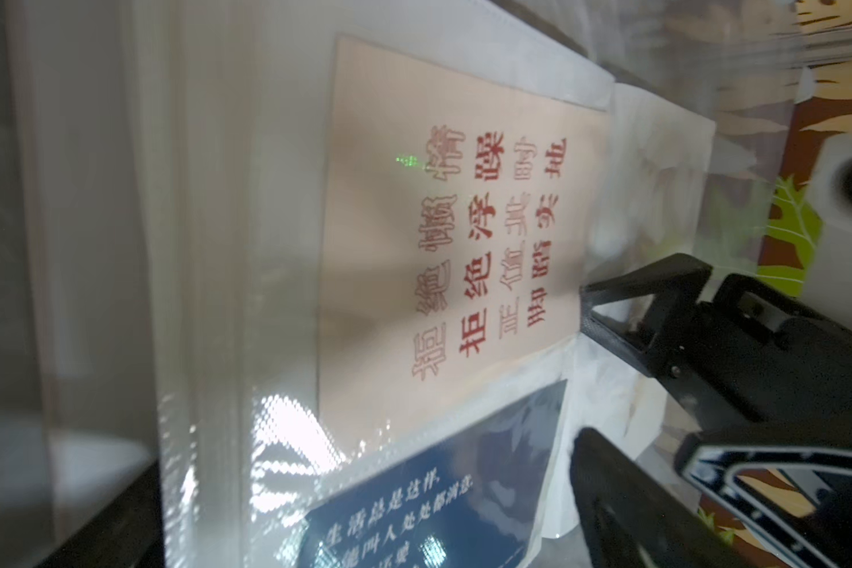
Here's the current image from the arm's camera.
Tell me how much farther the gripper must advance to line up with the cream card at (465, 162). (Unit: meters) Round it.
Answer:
0.06 m.
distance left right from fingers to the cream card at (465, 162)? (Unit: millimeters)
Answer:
Right 25 mm.
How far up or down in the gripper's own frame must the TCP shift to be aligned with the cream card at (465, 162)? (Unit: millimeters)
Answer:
Up 52 mm.
